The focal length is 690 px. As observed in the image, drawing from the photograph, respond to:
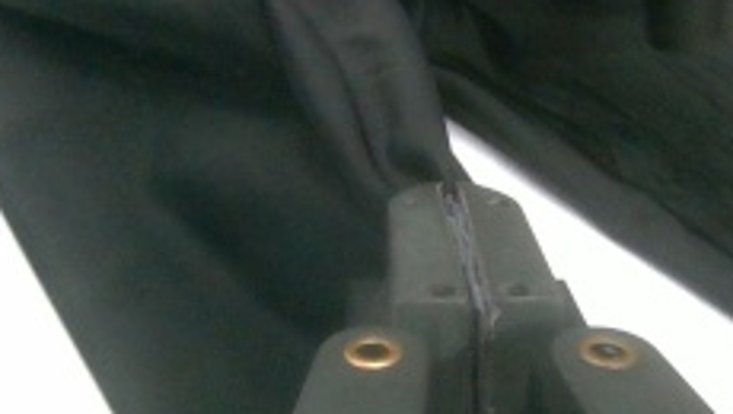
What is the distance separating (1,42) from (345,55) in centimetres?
8.9

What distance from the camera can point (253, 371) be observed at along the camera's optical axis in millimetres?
135

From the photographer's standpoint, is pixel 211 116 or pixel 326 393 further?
pixel 211 116

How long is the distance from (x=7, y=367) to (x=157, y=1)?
0.096 metres

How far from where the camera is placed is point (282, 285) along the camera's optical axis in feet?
0.506

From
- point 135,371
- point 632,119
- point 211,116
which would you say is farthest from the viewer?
point 632,119

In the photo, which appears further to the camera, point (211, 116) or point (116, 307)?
point (211, 116)

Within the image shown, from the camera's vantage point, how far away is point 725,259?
0.676 feet

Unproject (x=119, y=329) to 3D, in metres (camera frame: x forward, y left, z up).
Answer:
(0.131, 0.047, -0.023)

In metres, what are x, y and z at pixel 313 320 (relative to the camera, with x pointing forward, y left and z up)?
(0.150, 0.011, -0.024)

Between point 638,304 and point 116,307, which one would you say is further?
point 638,304

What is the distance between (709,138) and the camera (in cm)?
24.2

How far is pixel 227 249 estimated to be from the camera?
0.157 meters

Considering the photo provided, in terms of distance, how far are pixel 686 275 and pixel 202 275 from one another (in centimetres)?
14.1

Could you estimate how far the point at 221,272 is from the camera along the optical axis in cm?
15.1

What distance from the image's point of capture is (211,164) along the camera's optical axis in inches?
6.67

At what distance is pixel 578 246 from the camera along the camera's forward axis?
0.648 ft

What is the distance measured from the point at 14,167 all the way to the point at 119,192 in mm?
22

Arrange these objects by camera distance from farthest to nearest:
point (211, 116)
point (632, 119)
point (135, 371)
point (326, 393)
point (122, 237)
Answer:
point (632, 119)
point (211, 116)
point (122, 237)
point (135, 371)
point (326, 393)

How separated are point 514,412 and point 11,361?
102 mm

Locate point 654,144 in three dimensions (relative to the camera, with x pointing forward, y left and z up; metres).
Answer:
(0.231, -0.097, 0.021)

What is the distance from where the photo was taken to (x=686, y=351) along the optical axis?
18.8 cm

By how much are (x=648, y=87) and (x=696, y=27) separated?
5.2cm
